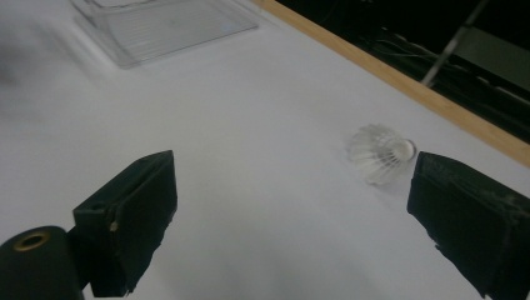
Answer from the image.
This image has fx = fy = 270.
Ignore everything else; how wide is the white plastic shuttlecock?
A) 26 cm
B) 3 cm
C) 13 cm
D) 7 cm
D
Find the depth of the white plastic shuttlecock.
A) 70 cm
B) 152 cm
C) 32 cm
C
